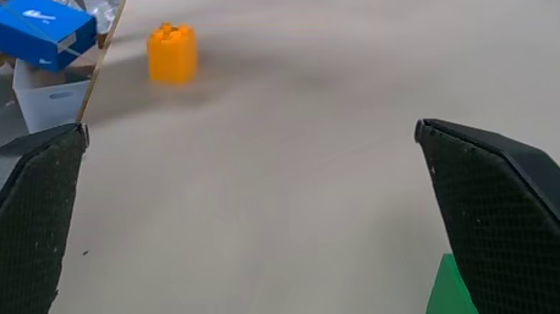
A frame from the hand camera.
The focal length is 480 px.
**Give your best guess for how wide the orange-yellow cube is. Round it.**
about 0.04 meters

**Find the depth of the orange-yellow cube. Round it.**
about 0.38 meters

